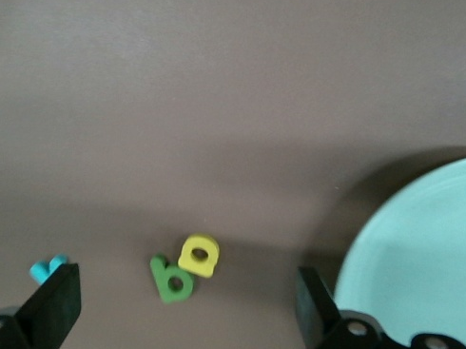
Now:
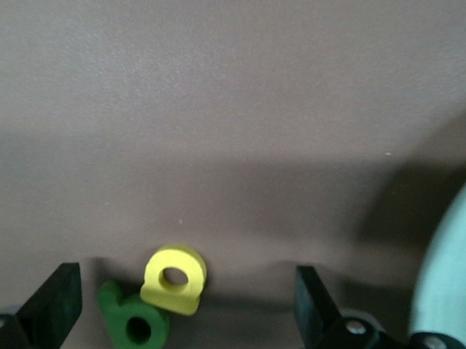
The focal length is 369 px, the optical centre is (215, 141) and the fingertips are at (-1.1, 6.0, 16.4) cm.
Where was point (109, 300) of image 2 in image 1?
[158, 265]
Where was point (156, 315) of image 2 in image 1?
[187, 275]
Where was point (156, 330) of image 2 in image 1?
[186, 284]
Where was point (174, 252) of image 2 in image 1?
[199, 239]
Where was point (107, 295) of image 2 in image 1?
[157, 261]
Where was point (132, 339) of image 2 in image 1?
[172, 289]
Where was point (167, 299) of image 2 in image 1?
[194, 266]
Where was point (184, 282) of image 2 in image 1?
[205, 256]
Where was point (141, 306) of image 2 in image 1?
[178, 270]
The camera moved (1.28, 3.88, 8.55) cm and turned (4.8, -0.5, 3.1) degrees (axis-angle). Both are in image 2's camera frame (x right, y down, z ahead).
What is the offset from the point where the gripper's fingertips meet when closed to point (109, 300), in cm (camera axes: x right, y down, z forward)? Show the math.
In image 1: (158, 265)
Lens distortion: small
With the camera's turn undone = (158, 265) rotated by (-4.8, 0.5, -3.1) degrees = (167, 303)
Shift in x = 167 − 109 = 58 px
Pixels from centre = 167 − 215 = -48 px
Depth = (focal length × move right − pixels from centre × move ahead) ÷ shift = (369 × 1.28 − (-48) × 8.55) ÷ 58 = (472.32 − (-410.4)) ÷ 58 = 882.72 ÷ 58 = 15.2 cm
Right of the camera = (x − centre x) × depth ÷ focal length = (109 − 215) × 15.2 ÷ 369 = -4.4 cm
Down from the camera = (y − centre y) × depth ÷ focal length = (300 − 141) × 15.2 ÷ 369 = 6.5 cm
From the fingertips = (right, down, depth) − fingertips = (-4.4, 6.5, 15.2) − (-1.1, 6.0, 16.4) = (-3.3, 0.5, -1.2) cm
Is that point where the fingertips would close? maybe
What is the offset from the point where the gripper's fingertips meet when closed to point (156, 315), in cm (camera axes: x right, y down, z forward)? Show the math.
In image 1: (187, 275)
Lens distortion: small
With the camera's turn undone = (187, 275) rotated by (-4.8, 0.5, -3.1) degrees = (198, 312)
Shift in x = 198 − 156 = 42 px
Pixels from centre = 198 − 215 = -17 px
Depth = (focal length × move right − pixels from centre × move ahead) ÷ shift = (369 × 1.28 − (-17) × 8.55) ÷ 42 = (472.32 − (-145.35)) ÷ 42 = 617.67 ÷ 42 = 14.7 cm
Right of the camera = (x − centre x) × depth ÷ focal length = (156 − 215) × 14.7 ÷ 369 = -2.4 cm
Down from the camera = (y − centre y) × depth ÷ focal length = (315 − 141) × 14.7 ÷ 369 = 6.9 cm
From the fingertips = (right, down, depth) − fingertips = (-2.4, 6.9, 14.7) − (-1.1, 6.0, 16.4) = (-1.3, 0.9, -1.7) cm
Is that point where the fingertips would close? yes
